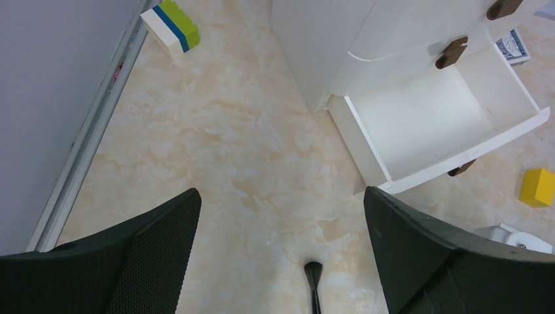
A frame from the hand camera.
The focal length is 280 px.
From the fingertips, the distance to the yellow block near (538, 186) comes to 44 centimetres.
